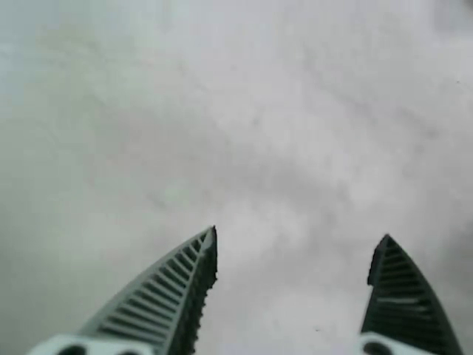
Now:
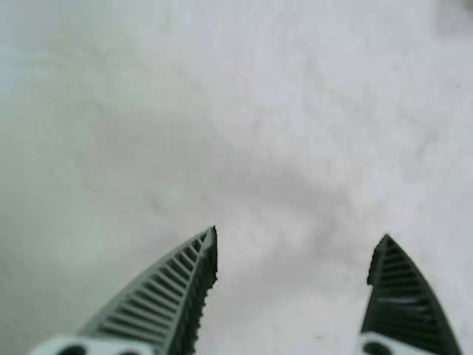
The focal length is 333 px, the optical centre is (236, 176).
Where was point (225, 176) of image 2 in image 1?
[224, 172]
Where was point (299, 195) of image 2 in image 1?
[298, 191]
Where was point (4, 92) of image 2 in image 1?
[3, 88]
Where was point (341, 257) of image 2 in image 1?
[340, 253]
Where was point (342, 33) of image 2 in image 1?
[341, 29]
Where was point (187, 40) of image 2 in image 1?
[186, 36]
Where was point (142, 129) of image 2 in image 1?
[141, 125]
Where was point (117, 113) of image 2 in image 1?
[116, 109]
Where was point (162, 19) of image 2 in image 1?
[161, 15]
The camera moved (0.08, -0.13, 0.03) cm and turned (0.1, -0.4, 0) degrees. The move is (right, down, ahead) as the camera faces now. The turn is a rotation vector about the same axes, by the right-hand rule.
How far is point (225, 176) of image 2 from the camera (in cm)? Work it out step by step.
In image 1: (224, 172)
Lens distortion: small
With the camera's turn undone = (224, 172) rotated by (-0.1, 0.4, 0) degrees = (226, 173)
Parallax in y = 173 - 176 = -3 px, too small to triangulate
Depth by eye ≈ 13.2 cm
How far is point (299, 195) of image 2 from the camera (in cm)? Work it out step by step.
In image 1: (298, 191)
Lens distortion: small
With the camera's turn undone = (298, 191) rotated by (-0.1, 0.4, 0) degrees = (300, 192)
Parallax in y = 192 - 195 = -3 px, too small to triangulate
Depth by eye ≈ 13.0 cm
